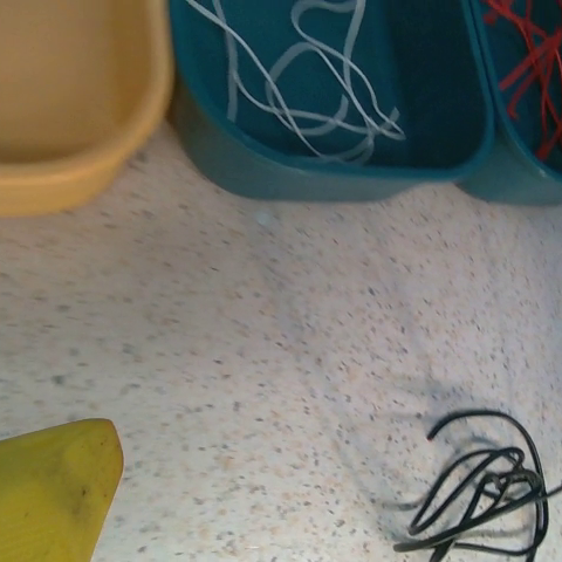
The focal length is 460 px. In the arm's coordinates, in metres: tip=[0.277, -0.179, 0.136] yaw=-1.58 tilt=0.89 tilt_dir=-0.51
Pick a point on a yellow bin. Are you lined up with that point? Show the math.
Yellow bin: at (69, 76)
Going straight down, the gripper lands at: (198, 427)
Error right in the image ~ -0.072 m
Error up in the image ~ 0.150 m
Image right, in the arm's axes = (cos(yaw), sin(yaw)) = (cos(-1.58), sin(-1.58)) = (-0.009, -1.000)
Image up, in the arm's axes = (-sin(yaw), cos(yaw)) = (1.000, -0.009)
Move = error right * image right + error up * image up = -0.072 * (-0.009, -1.000) + 0.150 * (1.000, -0.009) = (0.151, 0.071) m
New position = tip + move = (0.277, -0.179) + (0.151, 0.071) = (0.428, -0.108) m
Distance to move = sqrt(0.151**2 + 0.071**2) = 0.167 m
Lined up (within 0.02 m)? 0.167 >= 0.02, so no
